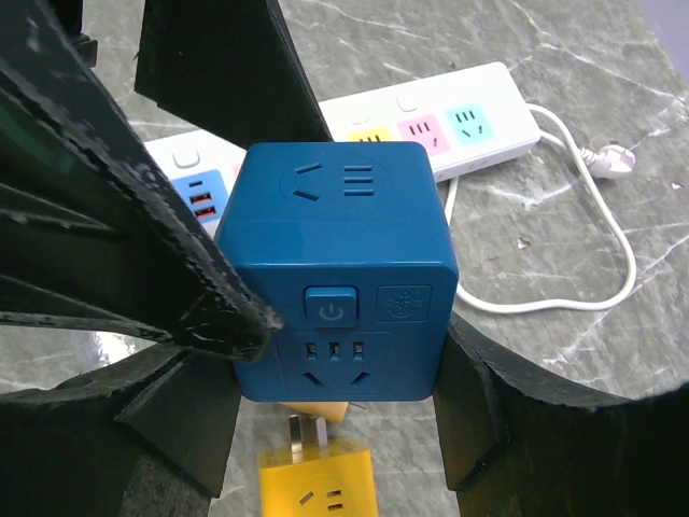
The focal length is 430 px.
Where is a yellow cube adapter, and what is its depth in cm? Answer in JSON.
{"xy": [312, 479], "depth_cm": 21.5}
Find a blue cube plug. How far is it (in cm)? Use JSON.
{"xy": [334, 231], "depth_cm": 10.2}
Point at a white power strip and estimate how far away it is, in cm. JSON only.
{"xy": [469, 117], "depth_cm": 33.3}
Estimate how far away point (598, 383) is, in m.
0.34
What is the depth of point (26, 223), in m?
0.07
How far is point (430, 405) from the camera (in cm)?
30.0
